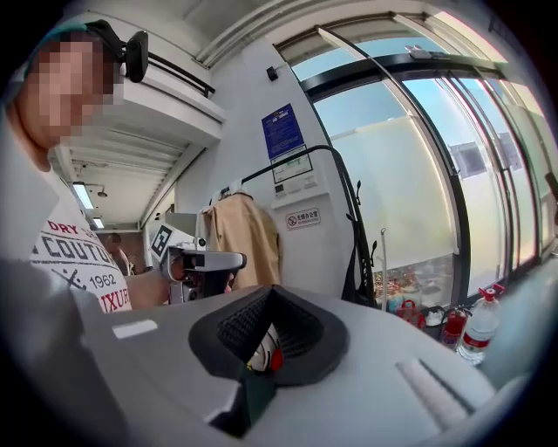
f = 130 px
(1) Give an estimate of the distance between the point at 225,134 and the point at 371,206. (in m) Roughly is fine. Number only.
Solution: 1.72
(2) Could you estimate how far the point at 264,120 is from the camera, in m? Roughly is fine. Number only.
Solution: 1.04
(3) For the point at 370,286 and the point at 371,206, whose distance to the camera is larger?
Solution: point at 371,206
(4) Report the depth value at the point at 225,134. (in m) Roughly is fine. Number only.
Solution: 1.35
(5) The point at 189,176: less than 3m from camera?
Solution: yes
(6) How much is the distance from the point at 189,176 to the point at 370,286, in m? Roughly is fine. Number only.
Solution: 2.40
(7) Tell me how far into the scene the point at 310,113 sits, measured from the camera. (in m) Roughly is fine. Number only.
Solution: 0.83
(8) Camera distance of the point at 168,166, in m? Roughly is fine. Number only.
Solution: 1.88
